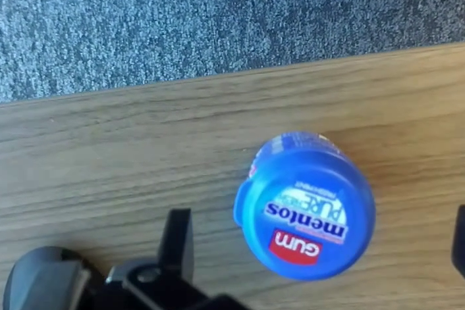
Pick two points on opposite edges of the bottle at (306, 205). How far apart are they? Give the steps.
Real size: about 5.4 cm
Edge pixels: (256, 256), (351, 161)
Size in the image = sqrt((351 - 256)^2 + (256 - 161)^2) = 134 px
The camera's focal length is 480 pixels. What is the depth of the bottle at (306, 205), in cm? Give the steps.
Distance from the camera = focal length * real size / size in the image = 480 * 5.4 / 134 = 19.3 cm
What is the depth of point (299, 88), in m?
0.281
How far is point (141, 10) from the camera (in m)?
1.012
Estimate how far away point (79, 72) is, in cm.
104.5
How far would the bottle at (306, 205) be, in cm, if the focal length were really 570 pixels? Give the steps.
Distance from the camera = focal length * real size / size in the image = 570 * 5.4 / 134 = 23.0 cm
